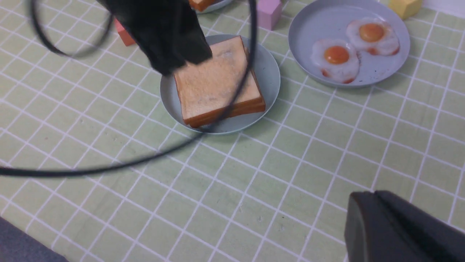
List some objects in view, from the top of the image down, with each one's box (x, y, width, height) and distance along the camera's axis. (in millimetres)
gray plate: [288, 0, 122, 88]; 568 mm
fried egg: [346, 17, 54, 39]; 534 mm
gray plate: [160, 35, 120, 100]; 529 mm
toast bread slice: [174, 36, 89, 89]; 472 mm
fried egg: [311, 39, 49, 45]; 519 mm

